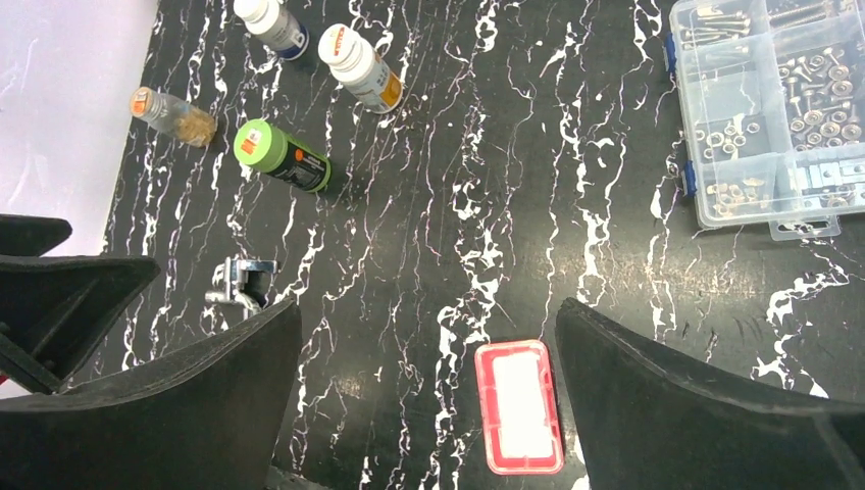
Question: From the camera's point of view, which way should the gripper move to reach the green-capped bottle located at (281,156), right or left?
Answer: Left.

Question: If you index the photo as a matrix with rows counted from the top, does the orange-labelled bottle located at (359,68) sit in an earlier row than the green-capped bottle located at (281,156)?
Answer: Yes.

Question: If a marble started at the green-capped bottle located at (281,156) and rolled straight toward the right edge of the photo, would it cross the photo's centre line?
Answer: Yes.

